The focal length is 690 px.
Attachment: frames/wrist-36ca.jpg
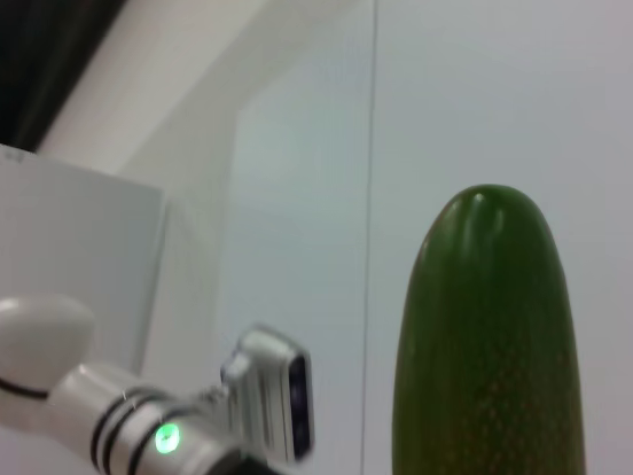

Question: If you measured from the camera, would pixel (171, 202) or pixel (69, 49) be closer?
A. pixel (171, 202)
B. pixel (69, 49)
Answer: A. pixel (171, 202)

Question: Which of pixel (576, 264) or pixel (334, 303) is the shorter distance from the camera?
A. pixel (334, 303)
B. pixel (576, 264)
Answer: B. pixel (576, 264)

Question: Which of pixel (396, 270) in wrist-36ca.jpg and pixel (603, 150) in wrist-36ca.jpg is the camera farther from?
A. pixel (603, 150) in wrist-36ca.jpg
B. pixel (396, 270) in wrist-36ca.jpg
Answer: B. pixel (396, 270) in wrist-36ca.jpg

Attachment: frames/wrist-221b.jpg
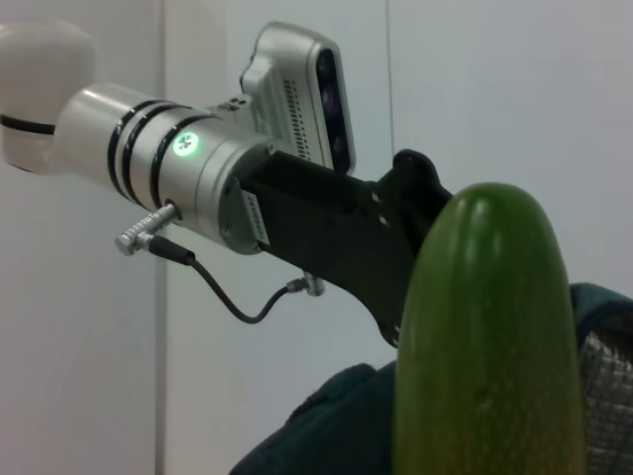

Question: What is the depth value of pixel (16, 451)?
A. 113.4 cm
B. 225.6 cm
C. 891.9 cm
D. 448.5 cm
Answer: A. 113.4 cm

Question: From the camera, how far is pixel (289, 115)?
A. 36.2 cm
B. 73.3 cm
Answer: A. 36.2 cm

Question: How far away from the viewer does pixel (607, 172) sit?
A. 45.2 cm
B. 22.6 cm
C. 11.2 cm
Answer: A. 45.2 cm

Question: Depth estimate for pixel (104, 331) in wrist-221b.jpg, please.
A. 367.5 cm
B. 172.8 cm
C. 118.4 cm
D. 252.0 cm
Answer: C. 118.4 cm

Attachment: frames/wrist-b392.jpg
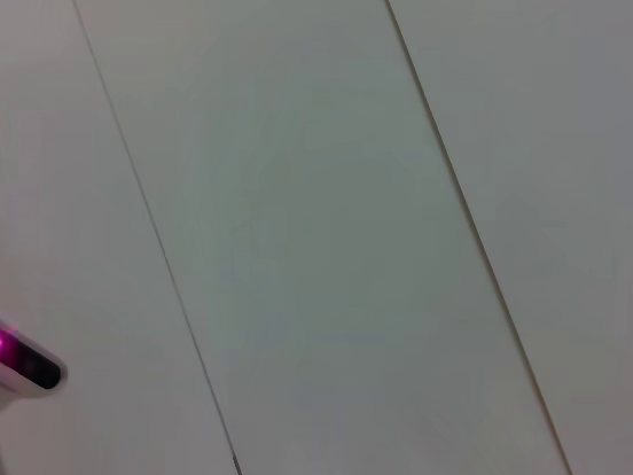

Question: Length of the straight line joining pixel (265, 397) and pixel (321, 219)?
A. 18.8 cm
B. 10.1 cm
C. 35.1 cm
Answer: A. 18.8 cm

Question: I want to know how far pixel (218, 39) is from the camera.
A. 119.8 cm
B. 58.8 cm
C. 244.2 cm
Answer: B. 58.8 cm

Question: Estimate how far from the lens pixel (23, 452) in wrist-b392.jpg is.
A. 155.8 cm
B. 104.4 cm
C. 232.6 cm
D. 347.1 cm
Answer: B. 104.4 cm

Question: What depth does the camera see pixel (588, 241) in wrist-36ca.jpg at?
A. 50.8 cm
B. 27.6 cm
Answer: A. 50.8 cm

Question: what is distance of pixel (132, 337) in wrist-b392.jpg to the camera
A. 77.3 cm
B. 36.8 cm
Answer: A. 77.3 cm

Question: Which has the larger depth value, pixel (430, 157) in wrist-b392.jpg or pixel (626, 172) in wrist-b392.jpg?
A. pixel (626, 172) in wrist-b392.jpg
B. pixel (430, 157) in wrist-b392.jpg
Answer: B. pixel (430, 157) in wrist-b392.jpg

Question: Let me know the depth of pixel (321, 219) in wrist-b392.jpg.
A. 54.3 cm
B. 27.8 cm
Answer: A. 54.3 cm

